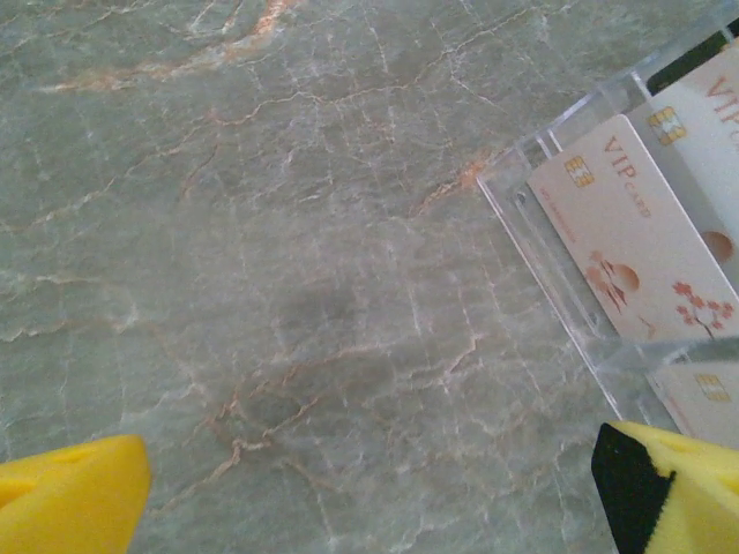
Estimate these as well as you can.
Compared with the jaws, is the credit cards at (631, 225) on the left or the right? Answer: right
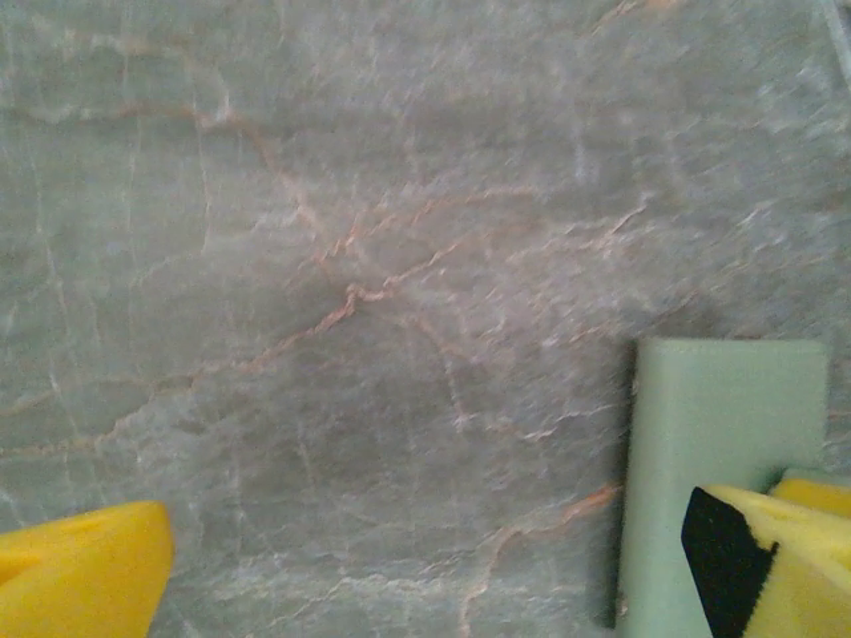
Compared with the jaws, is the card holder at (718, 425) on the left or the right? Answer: right
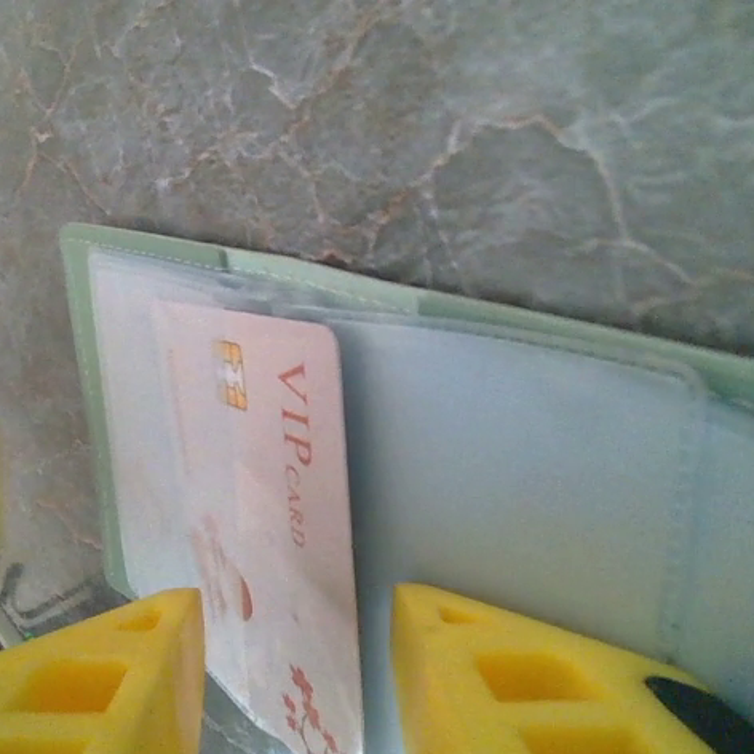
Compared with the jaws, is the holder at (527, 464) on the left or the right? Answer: right
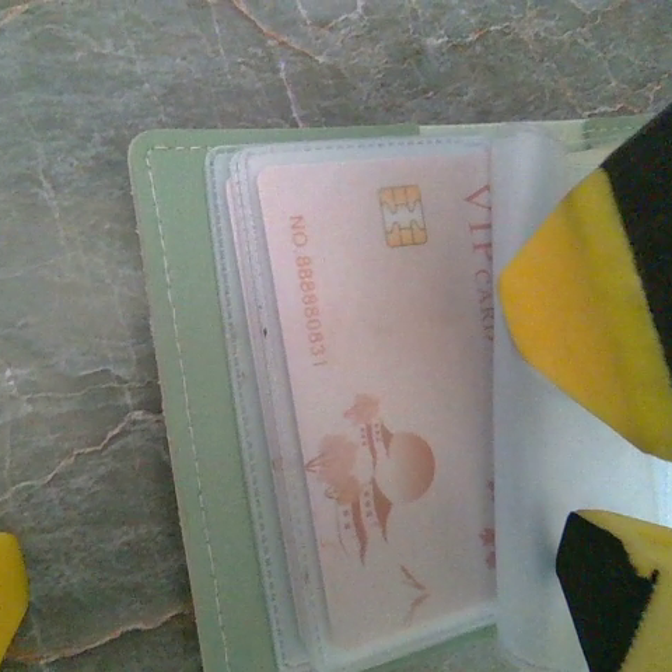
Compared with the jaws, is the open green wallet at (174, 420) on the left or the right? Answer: left
